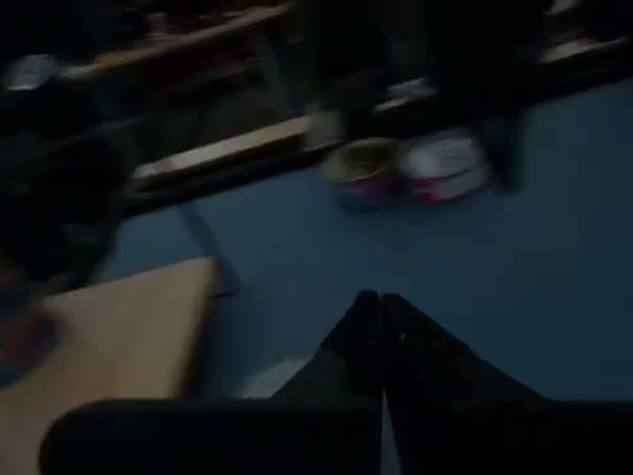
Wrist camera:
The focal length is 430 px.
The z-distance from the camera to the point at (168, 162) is 74 cm.
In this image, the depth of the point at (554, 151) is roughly 43 cm.
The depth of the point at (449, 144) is 45 cm.
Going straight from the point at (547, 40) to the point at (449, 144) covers 22 cm.
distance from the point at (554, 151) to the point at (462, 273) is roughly 20 cm
